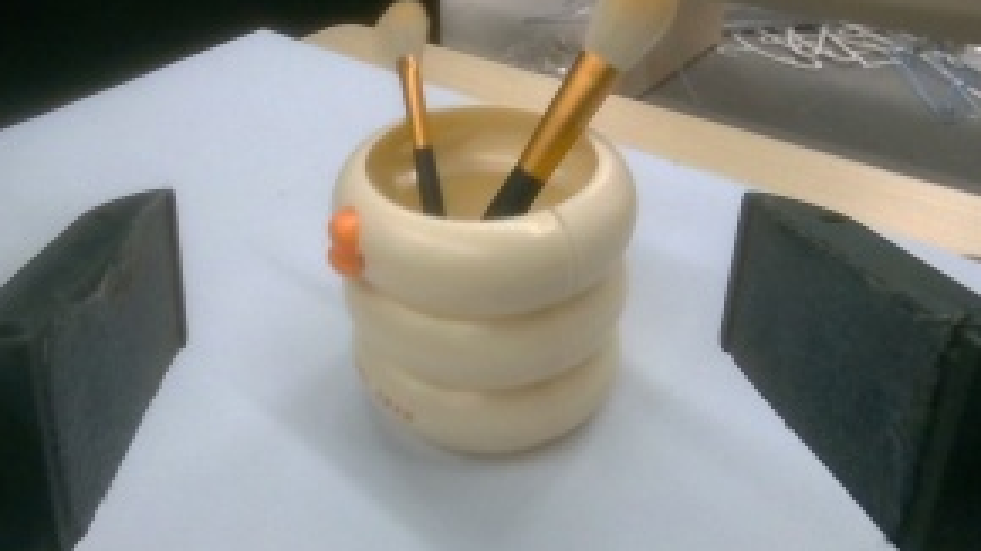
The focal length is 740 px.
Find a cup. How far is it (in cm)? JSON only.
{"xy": [482, 299], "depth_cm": 22.2}
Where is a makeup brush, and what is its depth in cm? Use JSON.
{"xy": [630, 18], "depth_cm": 24.1}
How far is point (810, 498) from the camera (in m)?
0.24
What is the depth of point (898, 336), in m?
0.07
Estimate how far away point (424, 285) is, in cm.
22.4
